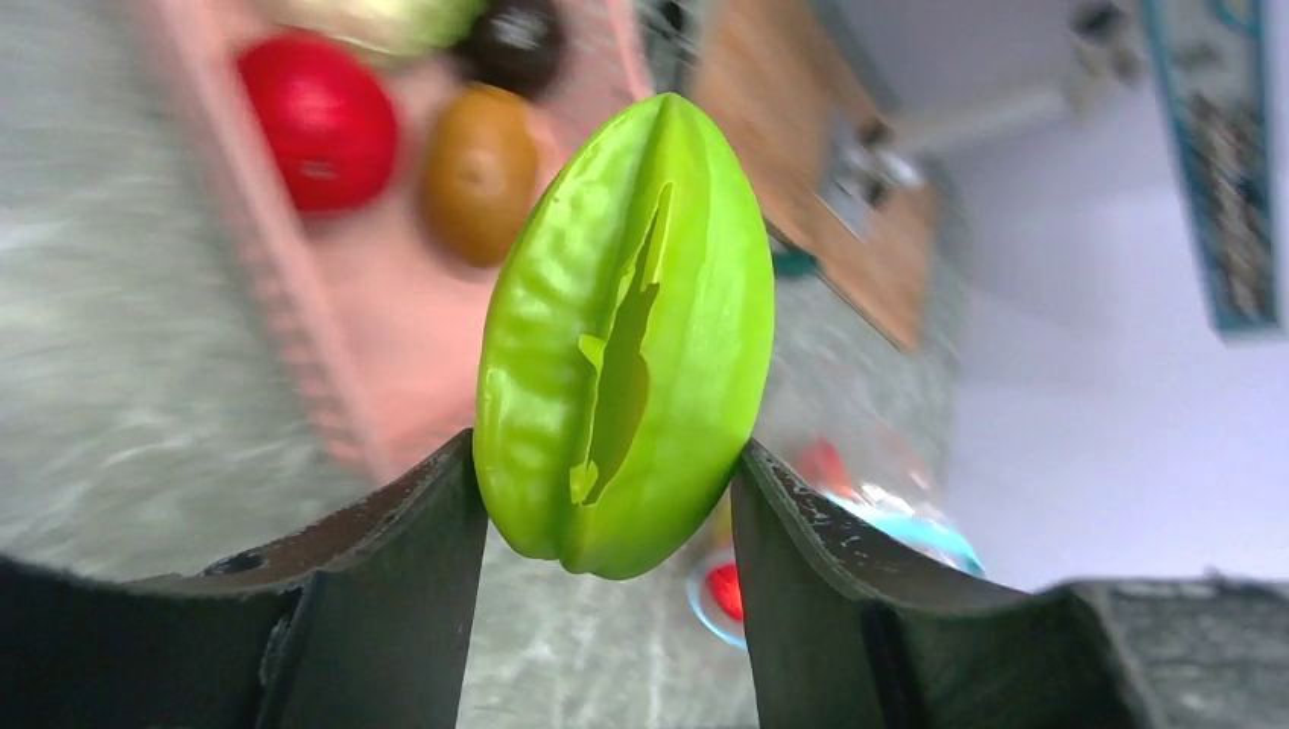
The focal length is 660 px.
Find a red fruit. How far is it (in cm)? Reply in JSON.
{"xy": [319, 99], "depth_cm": 24.2}
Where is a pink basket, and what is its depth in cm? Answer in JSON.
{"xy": [373, 304], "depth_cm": 32.4}
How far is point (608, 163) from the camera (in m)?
0.115
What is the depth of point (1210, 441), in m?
0.714
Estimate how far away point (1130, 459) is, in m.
0.756
